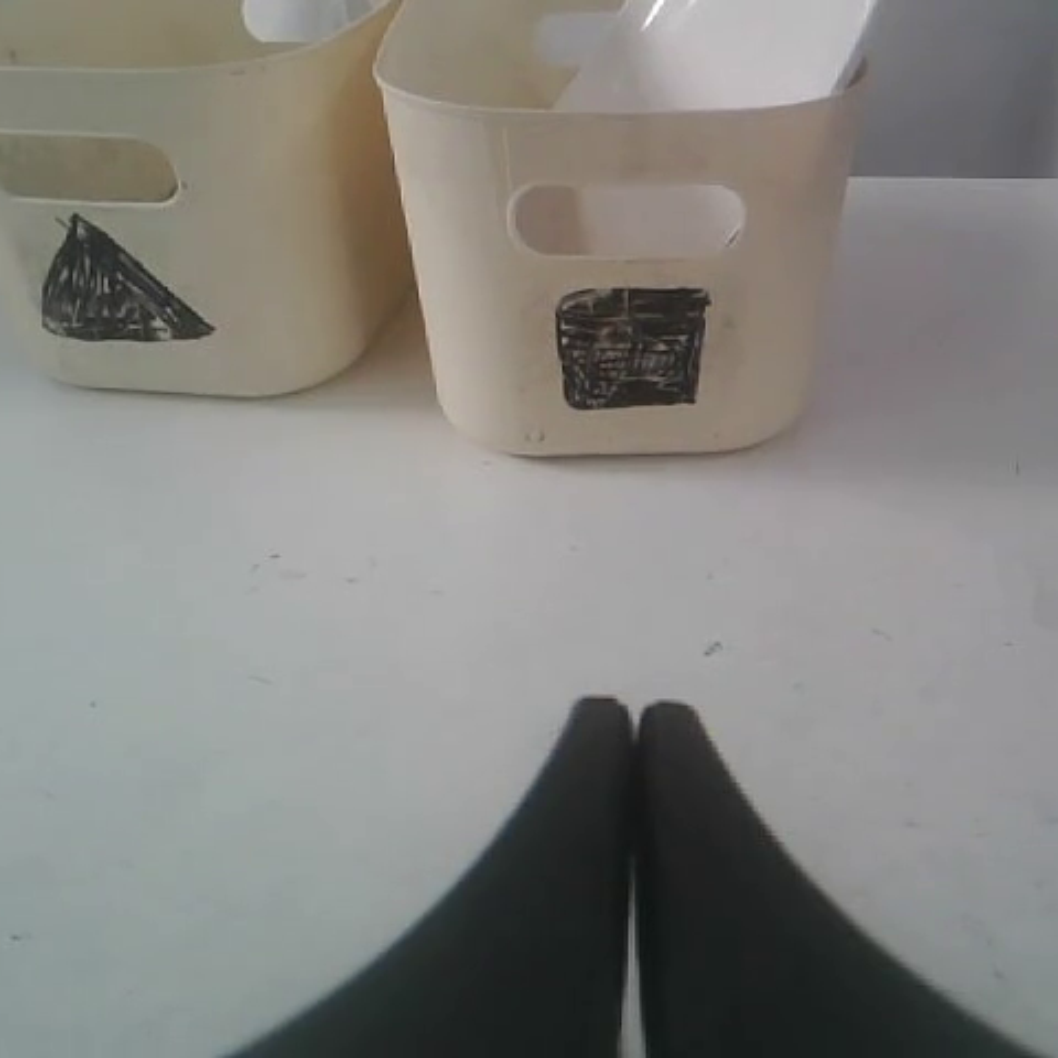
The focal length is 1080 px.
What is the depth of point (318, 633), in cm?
36.1
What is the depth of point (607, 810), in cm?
9.0
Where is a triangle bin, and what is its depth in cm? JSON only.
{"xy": [153, 245], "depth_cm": 42.4}
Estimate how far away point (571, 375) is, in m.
0.413
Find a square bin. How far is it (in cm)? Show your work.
Pixel: (624, 309)
Edges: (408, 227), (836, 227)
Size in pixels = 836 - 408 = 428 px
Physical size: about 15.3 cm
Depth = focal length * physical size / size in pixels = 1080 * 15.3 / 428 = 38.6 cm
